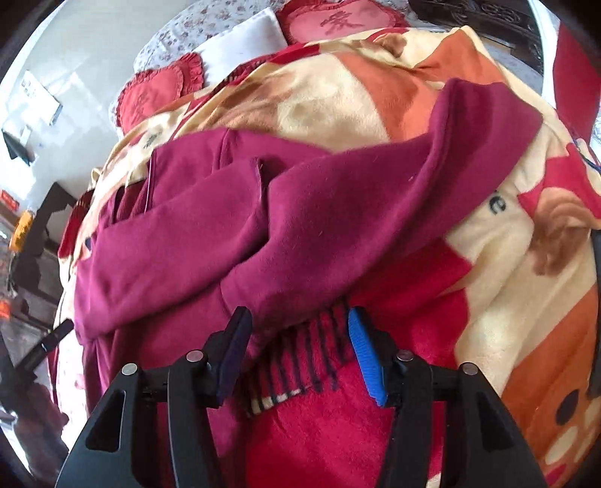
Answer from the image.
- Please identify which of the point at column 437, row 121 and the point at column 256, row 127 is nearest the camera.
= point at column 437, row 121
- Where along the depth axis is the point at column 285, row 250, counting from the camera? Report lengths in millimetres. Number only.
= 115
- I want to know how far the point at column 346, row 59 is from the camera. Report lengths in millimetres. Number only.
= 203
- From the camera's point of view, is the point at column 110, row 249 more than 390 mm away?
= No.
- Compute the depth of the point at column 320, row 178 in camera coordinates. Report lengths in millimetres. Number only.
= 115
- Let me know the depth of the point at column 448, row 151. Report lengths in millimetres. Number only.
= 110
